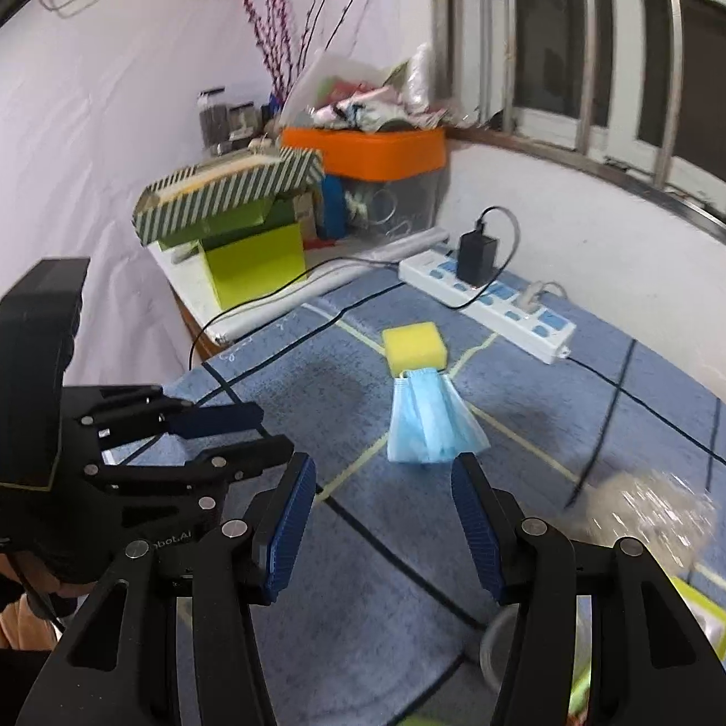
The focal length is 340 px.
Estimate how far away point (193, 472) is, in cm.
12.9
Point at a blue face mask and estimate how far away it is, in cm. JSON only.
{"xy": [433, 427], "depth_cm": 27.1}
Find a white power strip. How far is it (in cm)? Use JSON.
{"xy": [539, 331], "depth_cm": 37.6}
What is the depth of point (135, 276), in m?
0.847
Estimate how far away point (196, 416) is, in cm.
17.2
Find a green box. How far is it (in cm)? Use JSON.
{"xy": [250, 268], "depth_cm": 44.6}
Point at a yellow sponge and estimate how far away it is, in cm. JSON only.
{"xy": [415, 346], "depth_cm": 34.2}
